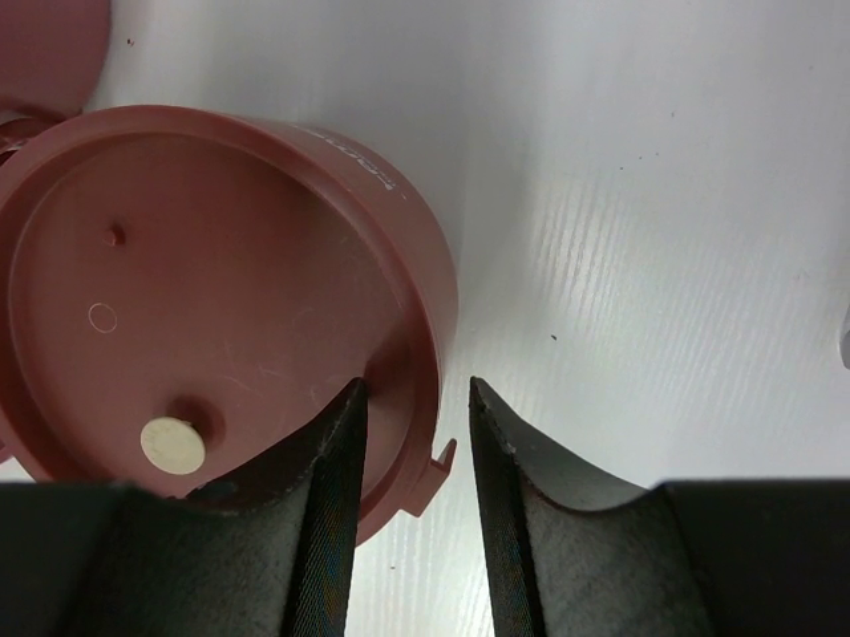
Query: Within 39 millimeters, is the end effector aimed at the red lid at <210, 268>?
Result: nope
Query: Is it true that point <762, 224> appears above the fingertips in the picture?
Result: yep
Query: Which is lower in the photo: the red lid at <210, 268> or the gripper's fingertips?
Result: the gripper's fingertips
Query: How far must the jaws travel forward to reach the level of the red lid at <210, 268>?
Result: 25 millimeters
